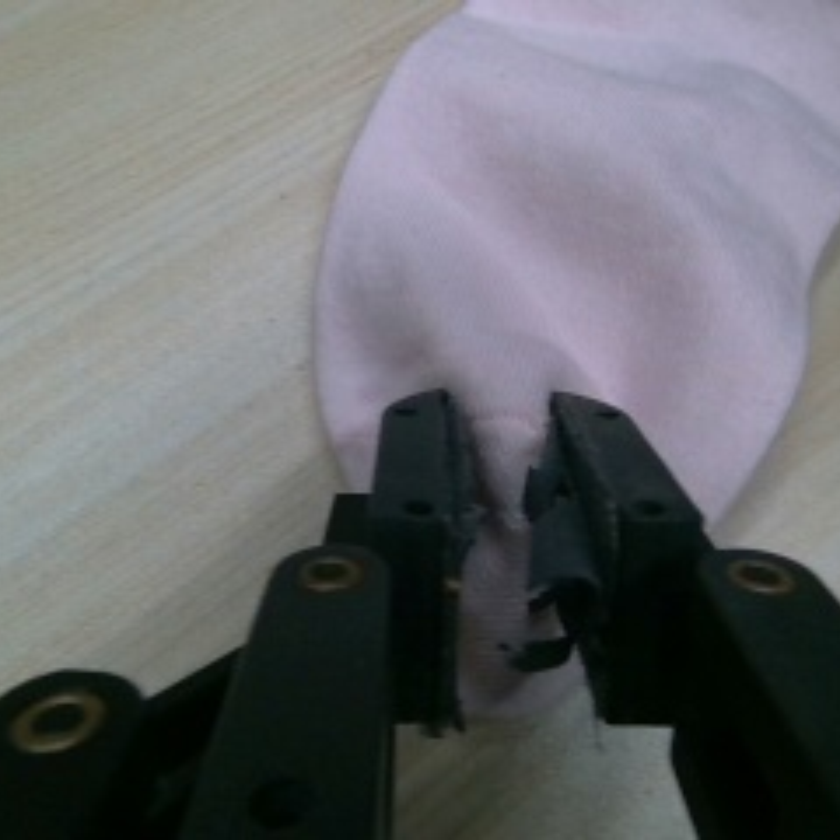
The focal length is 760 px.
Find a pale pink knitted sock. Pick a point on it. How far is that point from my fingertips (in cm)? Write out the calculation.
Where the fingertips would meet: pixel (499, 470), depth ≈ 11.4 cm
Pale pink knitted sock: pixel (610, 152), depth ≈ 11.1 cm
Forward = object depth − fingertip depth = 11.1 − 11.4 = -0.3 cm
Right of the fingertips ≈ 1.6 cm
Down from the fingertips ≈ -4.7 cm
Total distance = √(forward² + right² + down²) = √((-0.3)² + 1.6² + (-4.7)²) = 5.0 cm
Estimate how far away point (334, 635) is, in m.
0.061
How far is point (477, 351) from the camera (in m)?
0.100
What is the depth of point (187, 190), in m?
0.129
